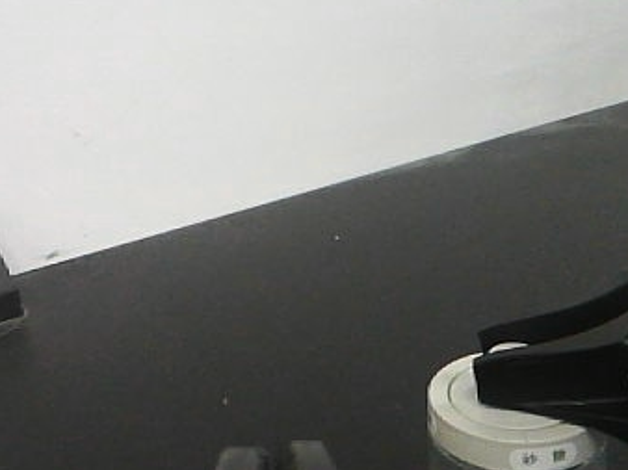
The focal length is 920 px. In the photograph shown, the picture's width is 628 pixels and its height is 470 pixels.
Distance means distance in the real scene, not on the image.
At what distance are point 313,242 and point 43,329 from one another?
253 mm

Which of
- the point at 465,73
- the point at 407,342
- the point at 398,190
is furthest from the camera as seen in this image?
the point at 465,73

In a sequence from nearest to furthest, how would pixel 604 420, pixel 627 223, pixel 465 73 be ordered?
pixel 604 420 < pixel 627 223 < pixel 465 73

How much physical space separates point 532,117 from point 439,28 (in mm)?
196

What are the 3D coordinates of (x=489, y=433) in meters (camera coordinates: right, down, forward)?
(0.075, 0.085, 0.392)

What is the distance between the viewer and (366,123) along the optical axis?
0.980 metres

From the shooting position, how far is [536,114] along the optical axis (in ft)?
3.698

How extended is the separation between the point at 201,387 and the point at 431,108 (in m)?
0.530

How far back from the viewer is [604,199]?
878mm

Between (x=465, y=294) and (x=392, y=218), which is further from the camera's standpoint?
(x=392, y=218)

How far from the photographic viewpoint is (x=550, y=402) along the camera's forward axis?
387 mm

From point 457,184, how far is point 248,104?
0.230 metres

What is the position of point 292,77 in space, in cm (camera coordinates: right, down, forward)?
(-2.2, -15.5, 90.9)

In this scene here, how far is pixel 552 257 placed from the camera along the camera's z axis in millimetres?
765

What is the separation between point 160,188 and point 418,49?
12.89 inches

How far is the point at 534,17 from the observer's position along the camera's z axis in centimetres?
107.8

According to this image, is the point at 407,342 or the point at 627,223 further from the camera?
the point at 627,223

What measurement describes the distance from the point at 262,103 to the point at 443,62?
23.3 cm

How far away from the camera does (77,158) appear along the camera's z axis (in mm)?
803

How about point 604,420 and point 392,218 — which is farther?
point 392,218

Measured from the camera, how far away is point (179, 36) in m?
0.827

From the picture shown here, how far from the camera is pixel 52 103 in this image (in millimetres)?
777

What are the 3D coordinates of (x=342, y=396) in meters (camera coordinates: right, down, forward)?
(0.018, 0.103, 0.579)
